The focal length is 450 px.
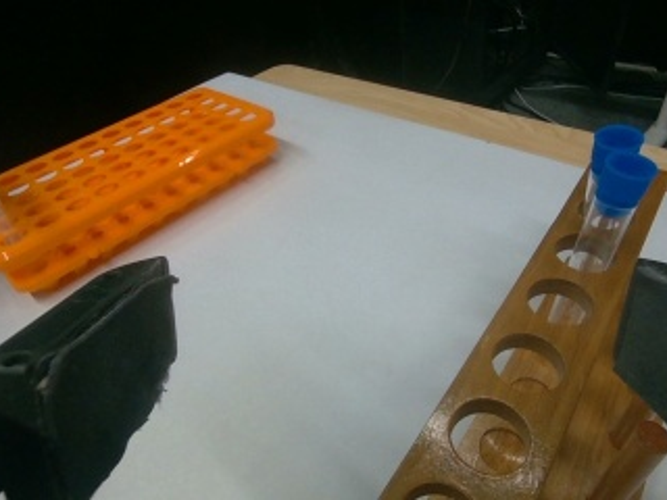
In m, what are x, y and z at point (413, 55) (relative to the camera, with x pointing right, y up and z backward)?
(0.274, 0.663, -1.528)

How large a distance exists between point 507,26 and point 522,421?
183.8cm

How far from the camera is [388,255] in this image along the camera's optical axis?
316 mm

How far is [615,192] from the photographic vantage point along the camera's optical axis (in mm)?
152

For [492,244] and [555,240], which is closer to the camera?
[555,240]

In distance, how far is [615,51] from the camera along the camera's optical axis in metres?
1.39

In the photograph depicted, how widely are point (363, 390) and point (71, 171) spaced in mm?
295

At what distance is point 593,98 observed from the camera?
1.72 meters

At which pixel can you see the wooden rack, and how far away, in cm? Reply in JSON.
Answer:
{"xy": [532, 376], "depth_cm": 21.7}

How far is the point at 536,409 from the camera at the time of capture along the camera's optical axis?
0.436 ft

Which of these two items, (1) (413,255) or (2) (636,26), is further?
(2) (636,26)

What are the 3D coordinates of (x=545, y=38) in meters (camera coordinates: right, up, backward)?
(0.885, 0.885, -1.856)

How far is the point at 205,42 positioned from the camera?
1309 mm

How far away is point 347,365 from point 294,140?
274mm

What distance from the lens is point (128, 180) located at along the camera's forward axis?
351 millimetres

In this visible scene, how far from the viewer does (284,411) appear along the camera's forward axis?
23.9 centimetres

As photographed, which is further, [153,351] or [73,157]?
[73,157]

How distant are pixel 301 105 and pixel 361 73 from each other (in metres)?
1.24
